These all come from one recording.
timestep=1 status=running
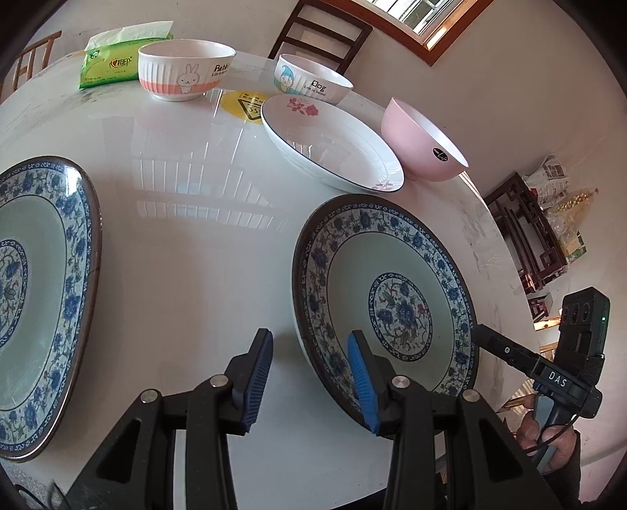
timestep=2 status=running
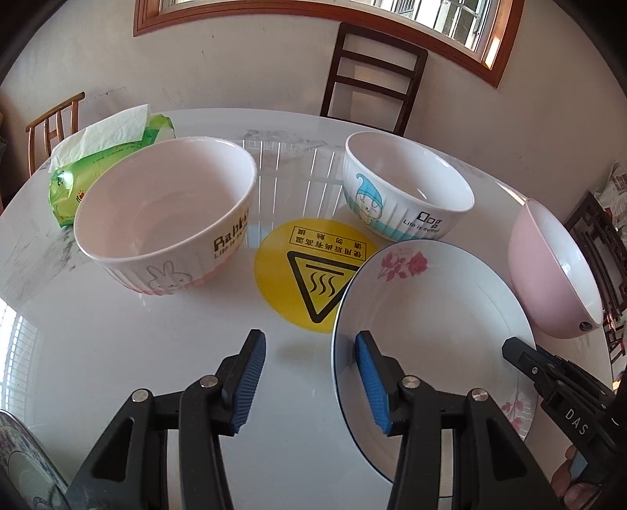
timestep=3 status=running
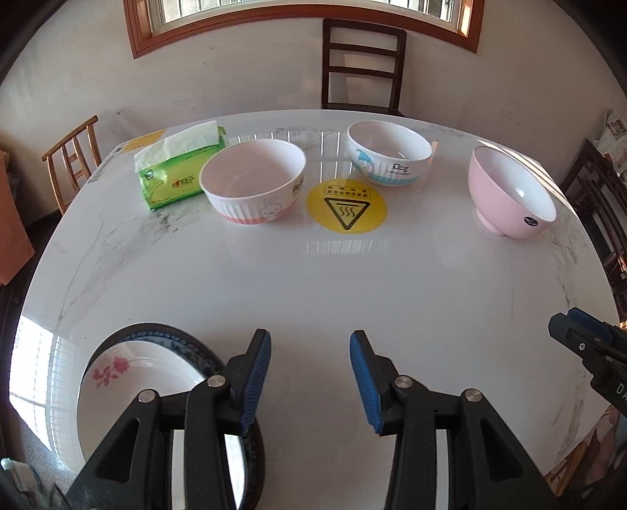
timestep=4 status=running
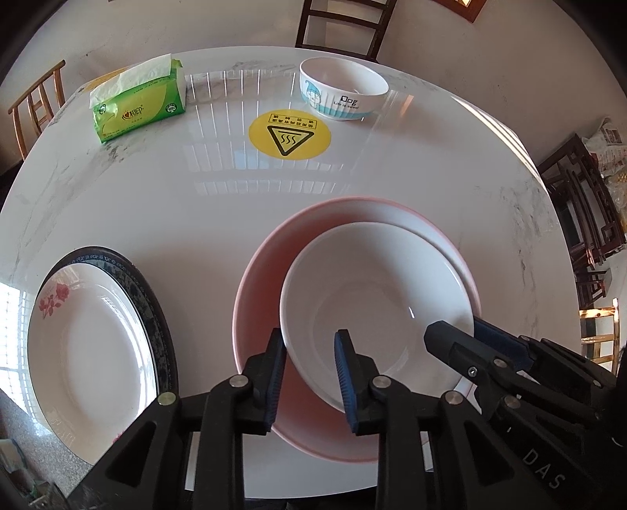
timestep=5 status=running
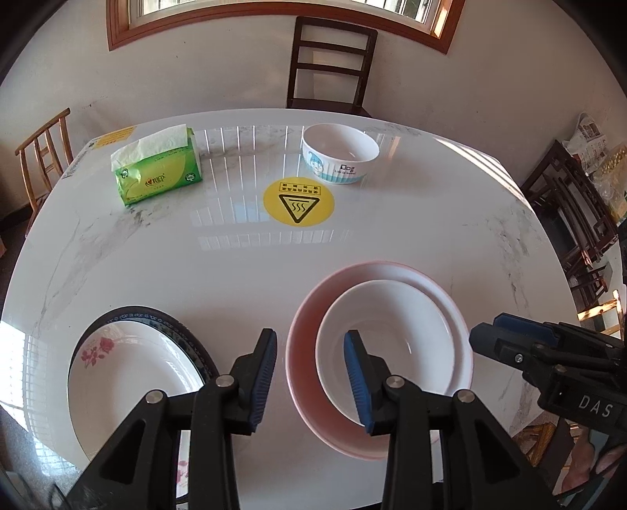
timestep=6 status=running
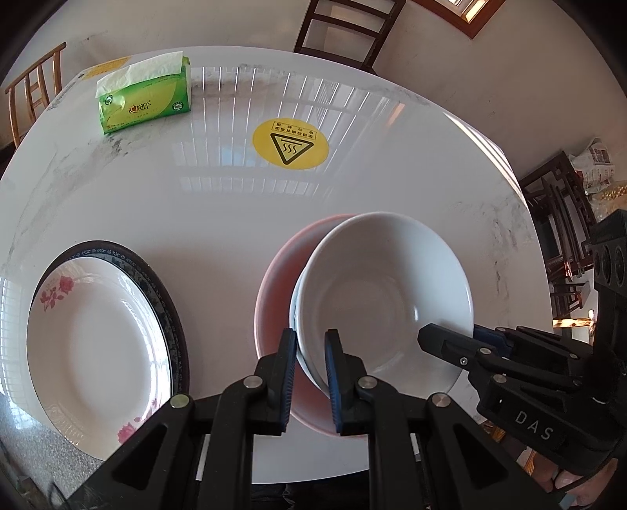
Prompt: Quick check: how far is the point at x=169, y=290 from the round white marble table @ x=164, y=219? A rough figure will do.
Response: 0.07 m

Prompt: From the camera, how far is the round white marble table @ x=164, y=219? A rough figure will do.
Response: 0.20 m

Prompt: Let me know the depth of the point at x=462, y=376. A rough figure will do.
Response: 0.25 m

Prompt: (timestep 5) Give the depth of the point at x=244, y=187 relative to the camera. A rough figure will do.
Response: 0.32 m

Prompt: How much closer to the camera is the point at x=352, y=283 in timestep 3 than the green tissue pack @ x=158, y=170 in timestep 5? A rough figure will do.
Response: 0.04 m

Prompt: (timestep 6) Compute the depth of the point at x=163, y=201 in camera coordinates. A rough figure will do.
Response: 0.21 m

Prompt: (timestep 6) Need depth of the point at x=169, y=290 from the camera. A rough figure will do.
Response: 0.19 m

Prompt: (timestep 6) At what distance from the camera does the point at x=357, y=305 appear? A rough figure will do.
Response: 0.16 m

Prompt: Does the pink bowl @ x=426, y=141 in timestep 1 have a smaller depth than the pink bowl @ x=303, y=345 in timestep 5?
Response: no

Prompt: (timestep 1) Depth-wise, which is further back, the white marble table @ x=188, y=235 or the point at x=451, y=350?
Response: the point at x=451, y=350

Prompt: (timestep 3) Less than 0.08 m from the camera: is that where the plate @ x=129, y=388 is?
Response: no

